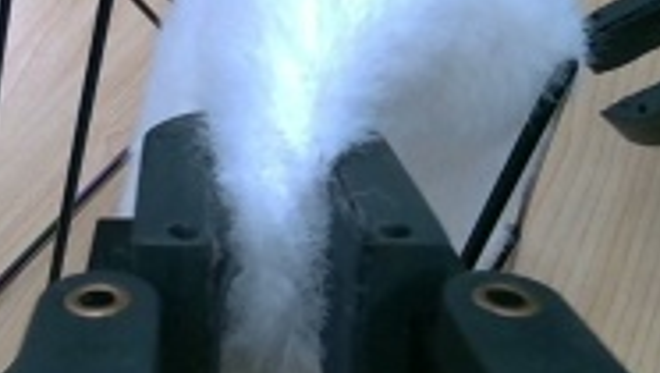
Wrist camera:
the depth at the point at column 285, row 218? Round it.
9 cm
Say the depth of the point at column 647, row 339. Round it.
31 cm
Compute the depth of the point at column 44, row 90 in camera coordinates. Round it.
36 cm
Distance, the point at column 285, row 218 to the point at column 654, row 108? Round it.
19 cm
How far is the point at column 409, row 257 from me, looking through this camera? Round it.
8 cm
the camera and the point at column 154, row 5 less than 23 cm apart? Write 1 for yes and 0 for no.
0
